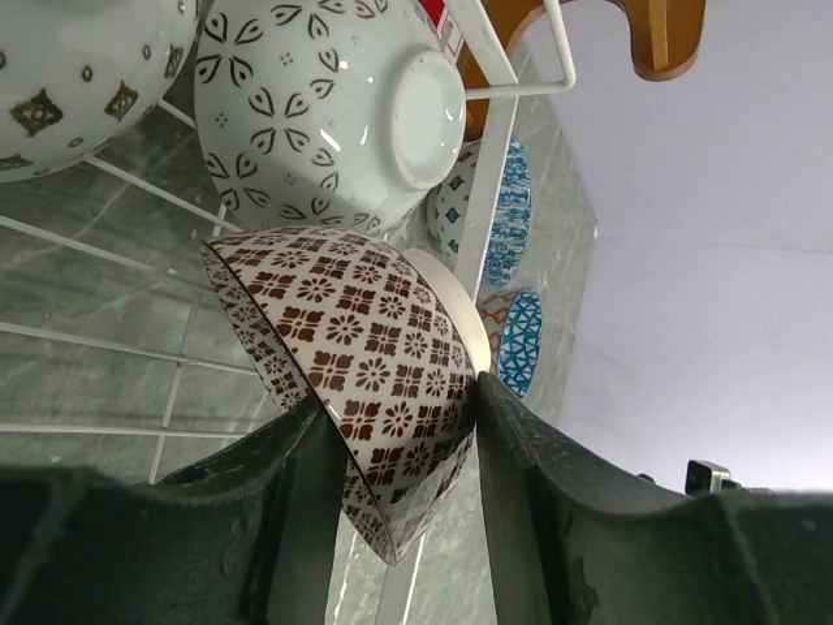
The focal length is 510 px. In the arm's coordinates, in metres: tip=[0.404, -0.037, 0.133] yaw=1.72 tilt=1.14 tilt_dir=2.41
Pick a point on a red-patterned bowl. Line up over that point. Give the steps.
Red-patterned bowl: pixel (336, 319)
Where the gripper would land: (419, 380)
Error right in the image ≈ -0.031 m
Error up in the image ≈ 0.025 m
Image right, in the arm's axes = (cos(yaw), sin(yaw)) = (cos(1.72), sin(1.72)) = (-0.149, 0.989)
Image up, in the arm's axes = (-sin(yaw), cos(yaw)) = (-0.989, -0.149)
Move = error right × image right + error up × image up = -0.031 × (-0.149, 0.989) + 0.025 × (-0.989, -0.149) = (-0.020, -0.034) m
New position = tip + move = (0.404, -0.037) + (-0.020, -0.034) = (0.384, -0.071) m
Distance to move = √((-0.020)² + (-0.034)²) = 0.039 m
Lined up before the move (within 0.02 m)? 0.039 ≥ 0.02, so no
